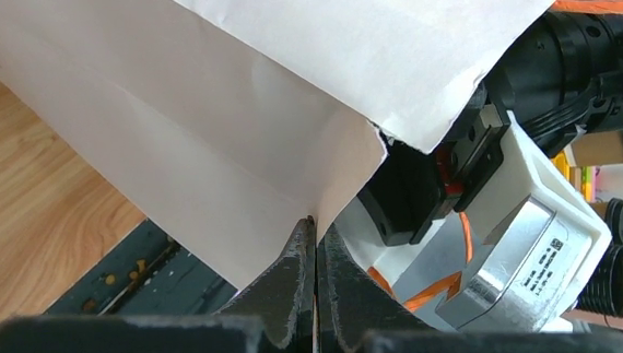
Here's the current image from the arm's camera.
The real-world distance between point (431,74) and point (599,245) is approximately 0.088 meters.
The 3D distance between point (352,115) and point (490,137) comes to 0.082 meters.
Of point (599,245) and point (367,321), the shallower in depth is point (367,321).
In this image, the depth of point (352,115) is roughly 0.106 meters.
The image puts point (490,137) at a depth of 0.167 meters.
